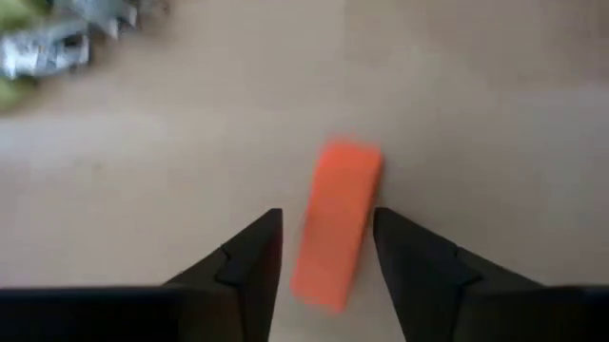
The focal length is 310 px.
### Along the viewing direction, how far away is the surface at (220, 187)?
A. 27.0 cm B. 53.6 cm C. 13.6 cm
C

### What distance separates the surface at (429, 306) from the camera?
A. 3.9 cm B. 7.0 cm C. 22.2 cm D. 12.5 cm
B

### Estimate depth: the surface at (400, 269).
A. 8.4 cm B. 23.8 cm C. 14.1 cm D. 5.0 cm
A

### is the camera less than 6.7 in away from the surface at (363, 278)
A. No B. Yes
B

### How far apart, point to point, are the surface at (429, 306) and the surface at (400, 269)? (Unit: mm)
15 mm.

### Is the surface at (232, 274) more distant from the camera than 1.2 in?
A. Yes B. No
A

